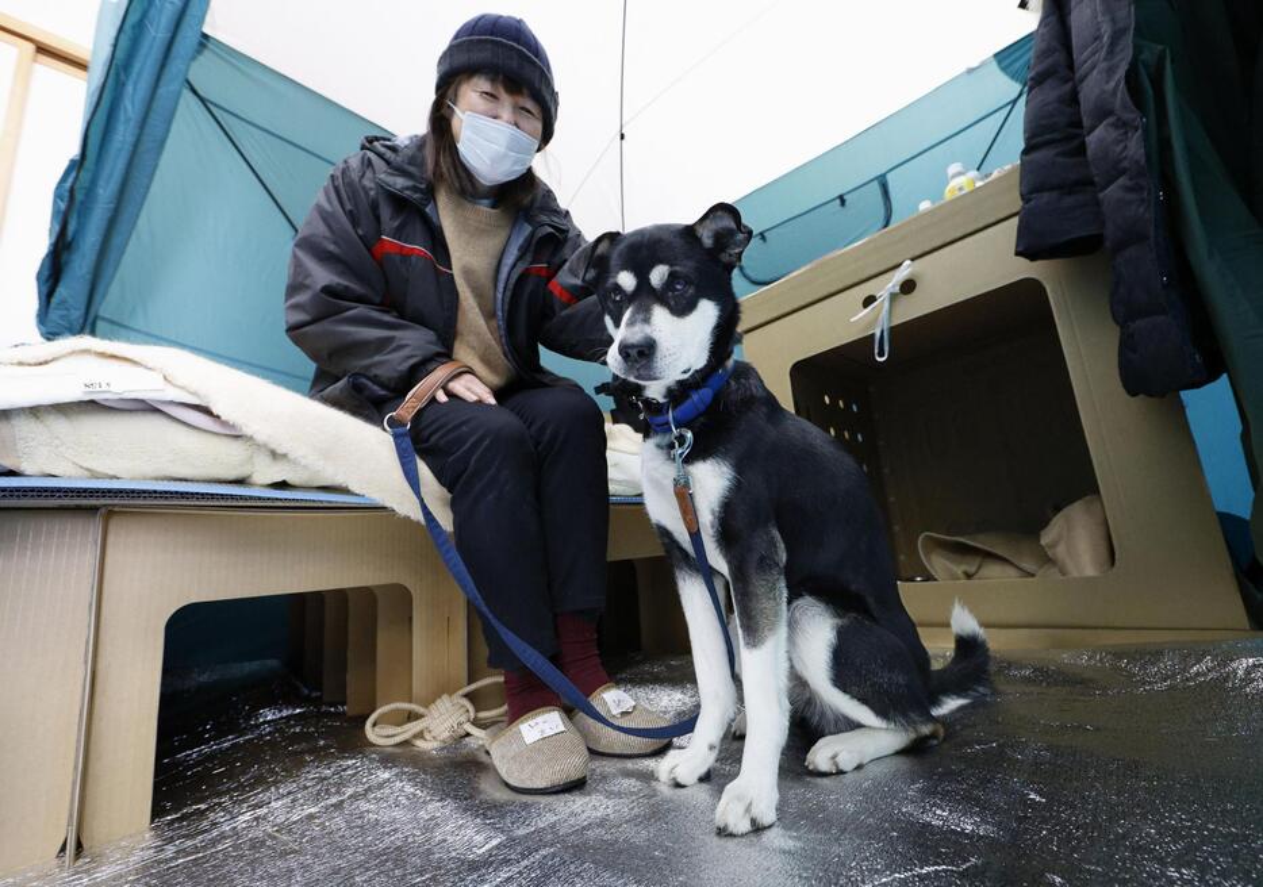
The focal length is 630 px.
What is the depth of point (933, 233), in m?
1.325
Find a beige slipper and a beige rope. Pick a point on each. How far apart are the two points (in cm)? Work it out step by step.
Beige slipper: at (540, 753), depth ≈ 83.7 cm
Beige rope: at (436, 720), depth ≈ 102.0 cm
Offset in the image plane ≈ 19.8 cm
Depth offset = 102.0 − 83.7 = 18.3 cm
Total distance = √(offset in the image plane² + depth offset²) = √(19.8² + 18.3²) = 27.0 cm
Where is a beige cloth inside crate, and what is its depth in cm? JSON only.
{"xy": [1025, 549], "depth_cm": 135.9}
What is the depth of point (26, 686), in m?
0.724
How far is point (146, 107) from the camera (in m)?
1.523
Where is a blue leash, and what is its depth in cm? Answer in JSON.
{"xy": [528, 649], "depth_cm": 85.1}
